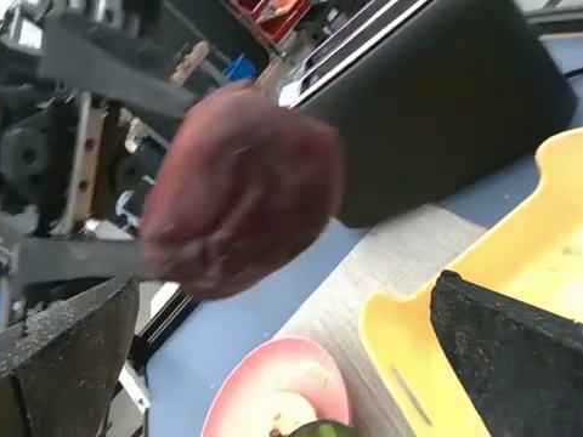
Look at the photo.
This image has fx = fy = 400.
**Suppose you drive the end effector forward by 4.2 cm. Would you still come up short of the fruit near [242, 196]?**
no

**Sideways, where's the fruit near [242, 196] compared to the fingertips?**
left 1 cm

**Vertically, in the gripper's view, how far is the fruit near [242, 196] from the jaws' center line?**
up 2 cm

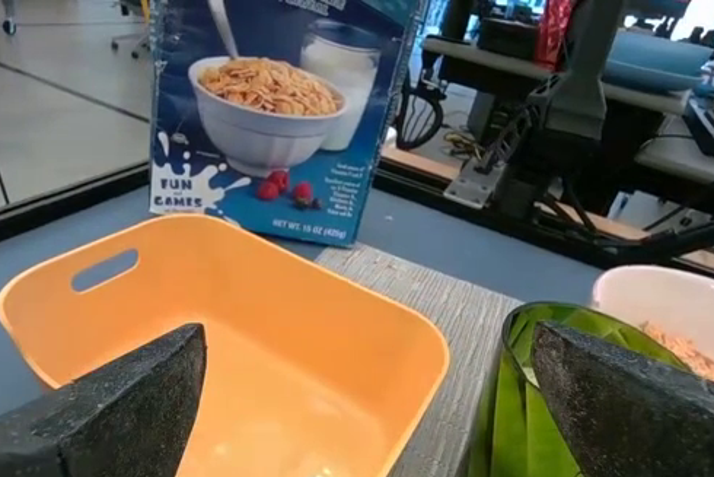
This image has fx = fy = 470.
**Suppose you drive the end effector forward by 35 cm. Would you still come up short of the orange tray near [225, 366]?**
no

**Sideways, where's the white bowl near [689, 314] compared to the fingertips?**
right 26 cm

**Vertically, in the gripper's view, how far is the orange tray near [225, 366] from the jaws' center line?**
down 11 cm

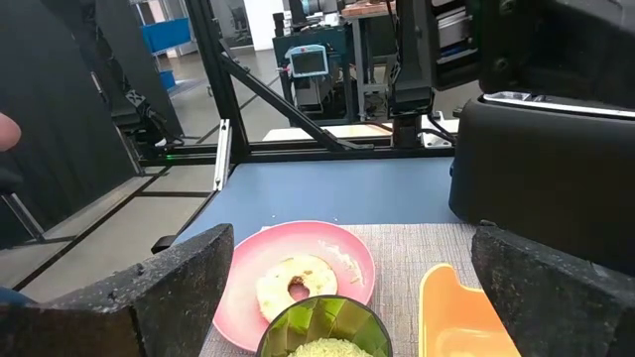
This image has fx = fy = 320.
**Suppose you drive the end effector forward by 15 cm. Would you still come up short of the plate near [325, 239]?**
yes

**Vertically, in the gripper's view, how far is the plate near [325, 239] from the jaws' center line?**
down 17 cm

